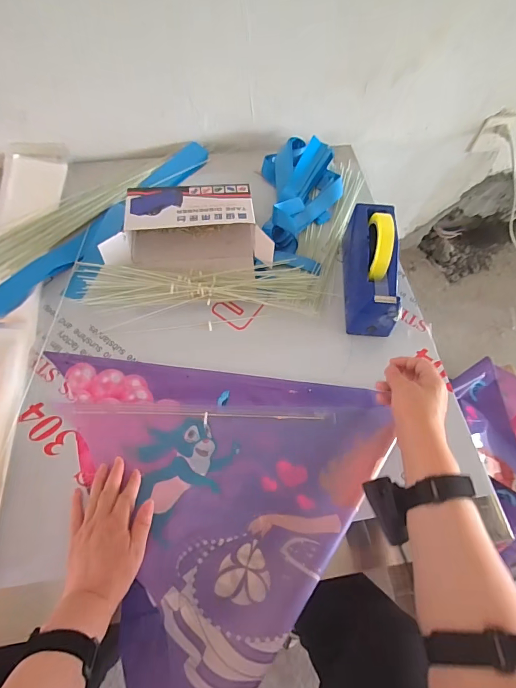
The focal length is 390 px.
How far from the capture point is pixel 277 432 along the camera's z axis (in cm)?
55.3

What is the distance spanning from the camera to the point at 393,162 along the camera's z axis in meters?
0.930

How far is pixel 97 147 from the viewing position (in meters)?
0.764

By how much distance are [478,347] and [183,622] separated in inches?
41.50

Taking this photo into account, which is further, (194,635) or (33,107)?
(33,107)

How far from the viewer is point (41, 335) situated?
602 millimetres

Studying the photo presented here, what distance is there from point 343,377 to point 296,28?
2.019 feet

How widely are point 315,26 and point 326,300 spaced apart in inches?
19.11

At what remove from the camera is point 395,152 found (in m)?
0.909

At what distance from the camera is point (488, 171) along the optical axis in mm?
1037

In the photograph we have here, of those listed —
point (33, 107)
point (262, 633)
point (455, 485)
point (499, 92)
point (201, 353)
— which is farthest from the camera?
point (499, 92)

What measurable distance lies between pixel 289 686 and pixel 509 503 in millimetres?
580

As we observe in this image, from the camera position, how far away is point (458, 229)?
4.484 feet

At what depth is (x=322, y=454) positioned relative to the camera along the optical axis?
1.772 feet

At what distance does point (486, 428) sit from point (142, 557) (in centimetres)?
78.4

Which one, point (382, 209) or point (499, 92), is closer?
point (382, 209)

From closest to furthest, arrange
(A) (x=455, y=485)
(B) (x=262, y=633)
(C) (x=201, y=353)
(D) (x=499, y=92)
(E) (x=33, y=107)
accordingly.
(A) (x=455, y=485) → (B) (x=262, y=633) → (C) (x=201, y=353) → (E) (x=33, y=107) → (D) (x=499, y=92)

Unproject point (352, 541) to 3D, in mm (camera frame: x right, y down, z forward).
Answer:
(140, 292, 573)

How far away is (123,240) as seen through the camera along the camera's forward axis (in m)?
0.626

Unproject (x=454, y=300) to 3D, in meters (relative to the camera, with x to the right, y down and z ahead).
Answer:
(0.608, -0.135, 1.201)

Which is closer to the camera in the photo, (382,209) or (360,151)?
(382,209)

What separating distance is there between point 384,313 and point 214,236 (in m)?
0.333

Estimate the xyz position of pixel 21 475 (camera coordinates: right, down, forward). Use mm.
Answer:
(-310, 172, 507)
